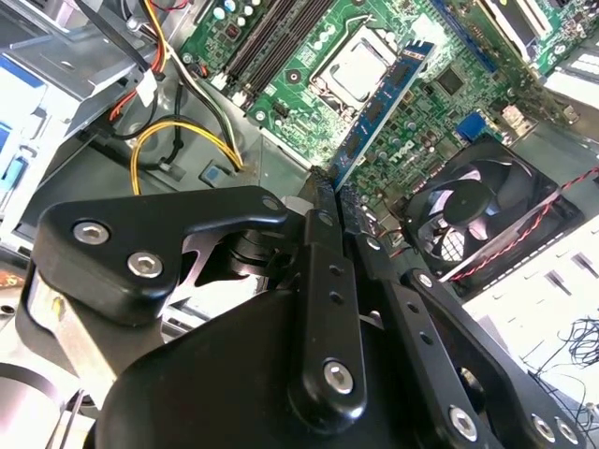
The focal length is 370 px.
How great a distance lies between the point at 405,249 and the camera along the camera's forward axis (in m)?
0.322

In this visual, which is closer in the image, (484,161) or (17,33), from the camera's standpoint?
(17,33)

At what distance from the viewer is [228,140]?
320mm

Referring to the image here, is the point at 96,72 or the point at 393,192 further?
the point at 393,192

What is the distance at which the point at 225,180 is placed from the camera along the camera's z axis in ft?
1.184

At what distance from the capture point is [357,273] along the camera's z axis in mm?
110

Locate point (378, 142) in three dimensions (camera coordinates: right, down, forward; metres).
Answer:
(0.074, -0.073, 0.339)

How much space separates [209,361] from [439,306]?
2.70 inches

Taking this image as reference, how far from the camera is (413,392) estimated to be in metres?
0.072

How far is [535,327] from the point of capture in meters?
0.504

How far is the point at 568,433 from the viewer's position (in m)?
0.078

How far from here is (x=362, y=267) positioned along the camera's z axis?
0.110m

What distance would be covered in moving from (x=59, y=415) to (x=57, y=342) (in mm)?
424

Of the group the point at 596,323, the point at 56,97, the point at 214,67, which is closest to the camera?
the point at 56,97

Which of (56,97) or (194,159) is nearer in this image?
(56,97)

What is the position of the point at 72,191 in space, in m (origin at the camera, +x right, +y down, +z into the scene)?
(-0.184, -0.026, 0.301)

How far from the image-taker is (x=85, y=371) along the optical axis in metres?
0.069

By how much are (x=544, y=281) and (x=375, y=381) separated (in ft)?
1.574

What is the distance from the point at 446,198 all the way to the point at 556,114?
0.099m

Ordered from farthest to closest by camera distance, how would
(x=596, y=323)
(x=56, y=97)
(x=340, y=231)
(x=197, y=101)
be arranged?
(x=596, y=323), (x=197, y=101), (x=56, y=97), (x=340, y=231)

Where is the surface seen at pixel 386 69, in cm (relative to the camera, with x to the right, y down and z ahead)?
(7.2, -12.4, 30.0)

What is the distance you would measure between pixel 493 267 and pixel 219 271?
193 millimetres

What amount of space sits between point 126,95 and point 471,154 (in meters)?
0.263
